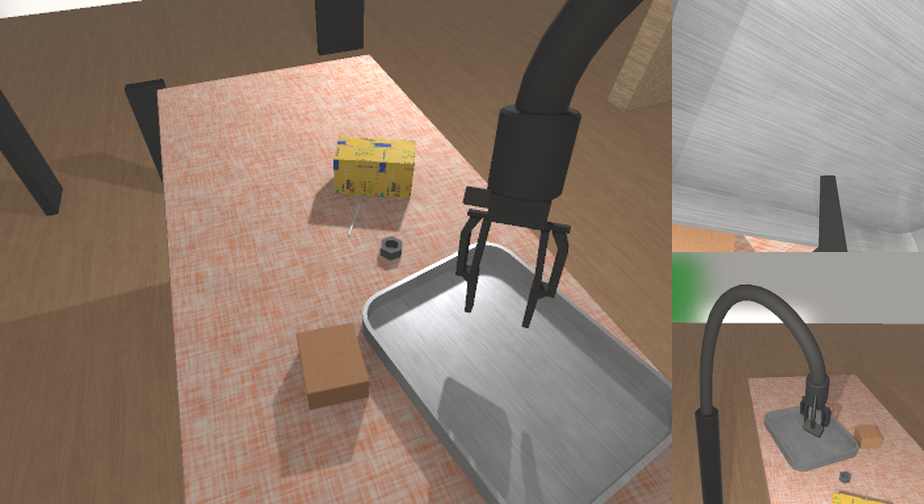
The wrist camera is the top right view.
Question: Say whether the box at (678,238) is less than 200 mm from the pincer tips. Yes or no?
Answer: yes

